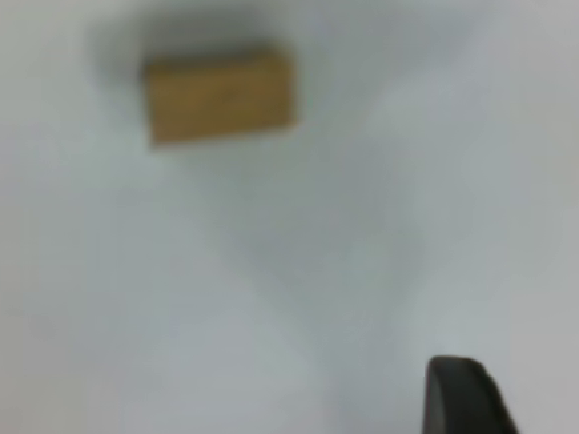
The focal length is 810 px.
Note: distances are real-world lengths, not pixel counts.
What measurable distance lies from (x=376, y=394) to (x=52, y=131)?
216 mm

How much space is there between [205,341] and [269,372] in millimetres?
38

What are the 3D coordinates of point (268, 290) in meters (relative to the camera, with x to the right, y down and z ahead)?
(-0.010, 0.036, 0.399)

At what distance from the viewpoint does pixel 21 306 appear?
376 mm

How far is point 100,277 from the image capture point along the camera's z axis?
37.9 cm

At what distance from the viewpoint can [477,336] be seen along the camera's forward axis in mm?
433

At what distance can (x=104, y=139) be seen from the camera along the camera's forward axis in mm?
353

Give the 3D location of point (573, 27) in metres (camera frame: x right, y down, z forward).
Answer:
(0.128, -0.086, 0.375)

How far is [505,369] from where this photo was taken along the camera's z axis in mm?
444

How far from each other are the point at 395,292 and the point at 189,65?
0.159m

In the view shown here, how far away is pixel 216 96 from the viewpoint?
0.331 m

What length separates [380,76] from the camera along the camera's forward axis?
0.366 meters

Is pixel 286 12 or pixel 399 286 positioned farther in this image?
pixel 399 286

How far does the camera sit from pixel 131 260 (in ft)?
1.241

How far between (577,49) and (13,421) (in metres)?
0.321

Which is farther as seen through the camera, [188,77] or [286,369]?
[286,369]

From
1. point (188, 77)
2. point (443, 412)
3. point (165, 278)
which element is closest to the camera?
point (443, 412)

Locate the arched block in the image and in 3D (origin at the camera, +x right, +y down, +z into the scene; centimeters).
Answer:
[217,96], at (-3.0, -5.0, 33.1)
